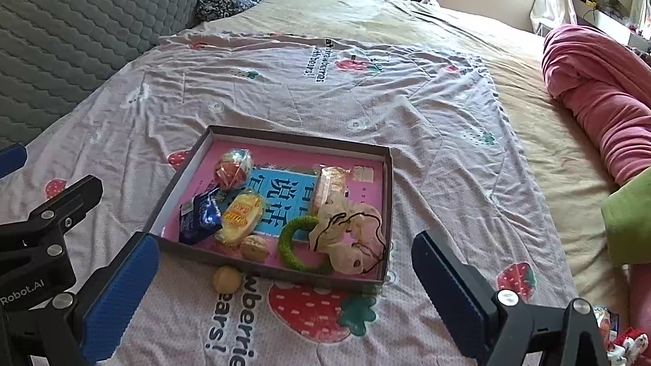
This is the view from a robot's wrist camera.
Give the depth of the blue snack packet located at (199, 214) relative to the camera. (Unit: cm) approx. 36.7 cm
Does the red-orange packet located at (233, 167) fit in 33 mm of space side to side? nope
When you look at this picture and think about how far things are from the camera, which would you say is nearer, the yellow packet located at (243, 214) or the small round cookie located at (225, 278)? the small round cookie
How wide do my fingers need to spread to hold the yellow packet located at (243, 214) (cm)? approx. 4.5 cm
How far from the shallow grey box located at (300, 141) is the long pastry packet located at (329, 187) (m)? approx. 0.116 m
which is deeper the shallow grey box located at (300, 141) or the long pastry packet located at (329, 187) the shallow grey box
